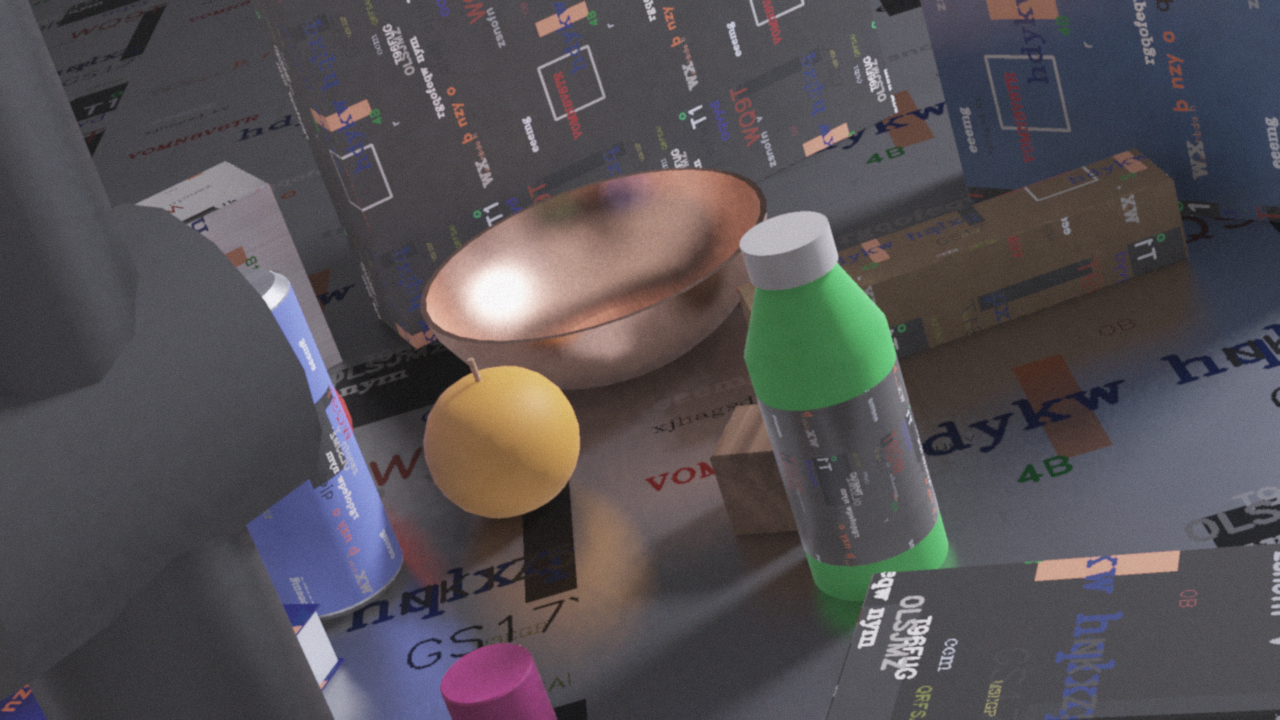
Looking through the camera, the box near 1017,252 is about 847 millimeters away.
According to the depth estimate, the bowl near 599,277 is 994 millimeters from the camera.
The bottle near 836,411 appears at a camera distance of 680 millimeters.
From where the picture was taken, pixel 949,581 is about 583 millimeters away.
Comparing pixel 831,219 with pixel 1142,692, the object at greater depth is pixel 831,219.
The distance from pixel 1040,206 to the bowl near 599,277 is 232 millimeters.
